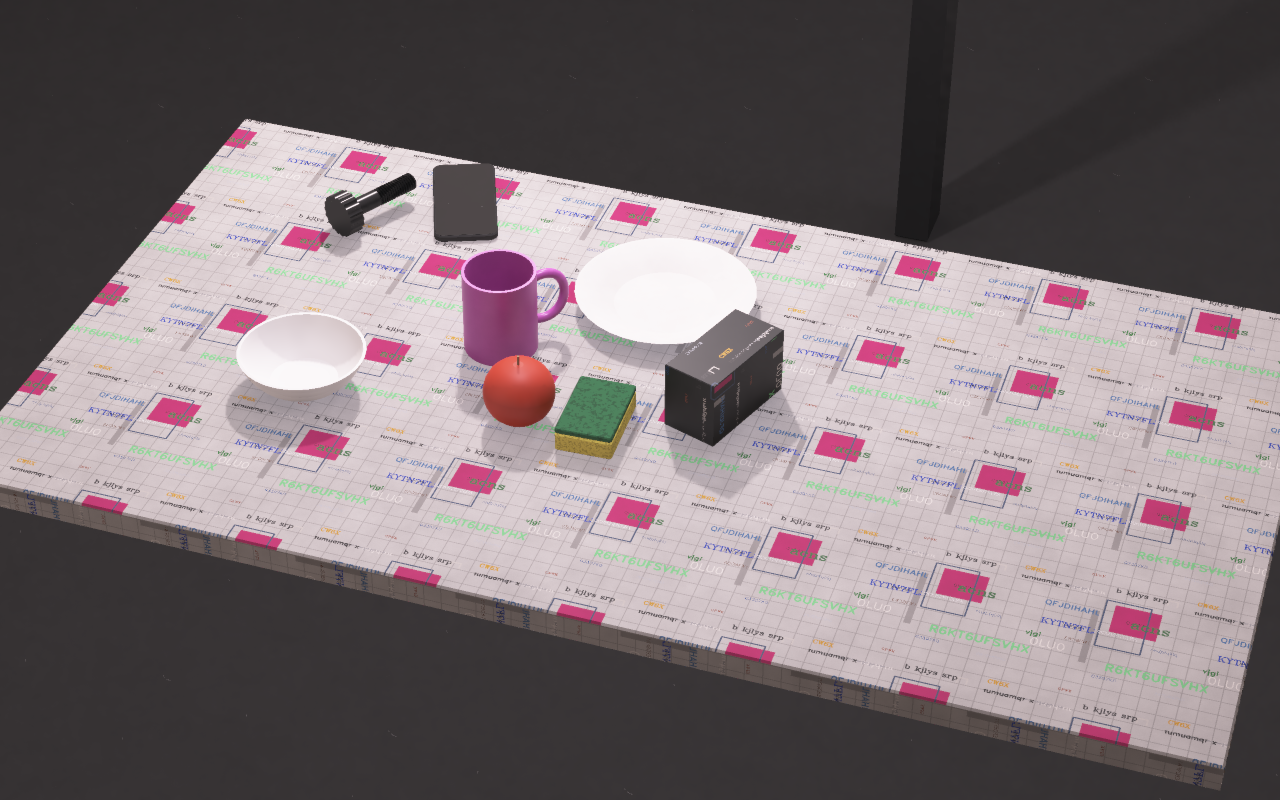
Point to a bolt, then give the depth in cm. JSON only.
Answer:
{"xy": [354, 208], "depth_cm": 292.2}

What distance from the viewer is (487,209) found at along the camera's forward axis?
2.977 metres

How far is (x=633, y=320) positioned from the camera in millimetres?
2824

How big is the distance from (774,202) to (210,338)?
1.972 m

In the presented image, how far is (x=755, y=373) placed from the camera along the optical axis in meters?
2.680

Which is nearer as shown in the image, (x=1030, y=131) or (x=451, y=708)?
(x=451, y=708)

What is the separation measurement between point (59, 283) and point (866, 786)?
167.5 centimetres

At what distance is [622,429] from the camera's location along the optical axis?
2672mm

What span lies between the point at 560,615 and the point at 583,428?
239 millimetres

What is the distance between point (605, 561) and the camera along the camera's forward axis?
8.307ft

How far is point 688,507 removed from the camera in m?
2.594

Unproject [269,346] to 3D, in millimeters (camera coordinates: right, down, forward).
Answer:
(-376, -54, 2760)

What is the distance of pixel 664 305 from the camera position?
9.335 ft

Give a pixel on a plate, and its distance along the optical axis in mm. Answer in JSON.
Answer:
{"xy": [663, 289], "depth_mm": 2868}

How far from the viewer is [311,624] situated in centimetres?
379.6

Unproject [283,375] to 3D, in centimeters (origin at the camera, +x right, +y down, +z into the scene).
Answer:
(-36.0, -2.5, 274.7)

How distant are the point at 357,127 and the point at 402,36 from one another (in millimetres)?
322

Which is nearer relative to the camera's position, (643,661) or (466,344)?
(466,344)

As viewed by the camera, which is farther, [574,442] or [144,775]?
[144,775]
